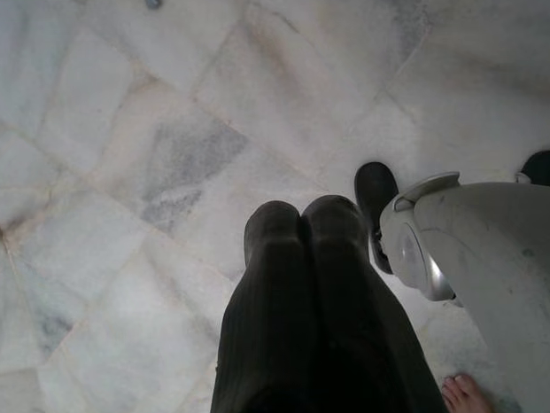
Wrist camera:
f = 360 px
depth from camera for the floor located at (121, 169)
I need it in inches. Approx. 26.9 inches.
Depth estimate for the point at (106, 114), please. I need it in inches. Approx. 26.5 inches.
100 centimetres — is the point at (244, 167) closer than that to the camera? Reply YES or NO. YES.
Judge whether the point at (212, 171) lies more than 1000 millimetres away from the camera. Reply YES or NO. NO.
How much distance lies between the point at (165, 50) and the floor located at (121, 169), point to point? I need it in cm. Approx. 23.5 centimetres.
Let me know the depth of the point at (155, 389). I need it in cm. Approx. 74.3 centimetres.
